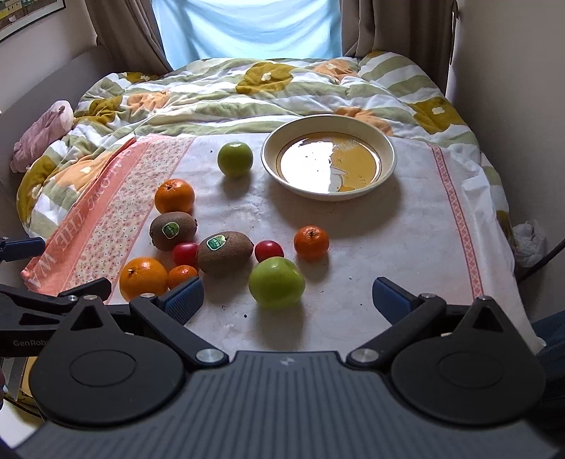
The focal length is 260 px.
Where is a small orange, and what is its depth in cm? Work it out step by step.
Location: (310, 239)
Endpoints: (296, 232), (325, 253)
Size in the image = sqrt((325 - 296)**2 + (253 - 232)**2) = 36 px
Real size ~ 4.0 cm
Distance from the camera = focal length * real size / size in the image = 260 * 4.0 / 36 = 28.9 cm
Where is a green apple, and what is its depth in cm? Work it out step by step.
Location: (277, 284)
Endpoints: (261, 262), (291, 305)
Size in the image = sqrt((291 - 261)**2 + (305 - 262)**2) = 52 px
Real size ~ 5.2 cm
Distance from the camera = focal length * real size / size in the image = 260 * 5.2 / 52 = 26.0 cm
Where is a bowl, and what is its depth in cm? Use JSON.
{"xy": [314, 177], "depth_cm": 38.1}
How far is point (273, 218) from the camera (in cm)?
34.7
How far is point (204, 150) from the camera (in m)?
0.47
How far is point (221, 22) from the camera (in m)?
1.28
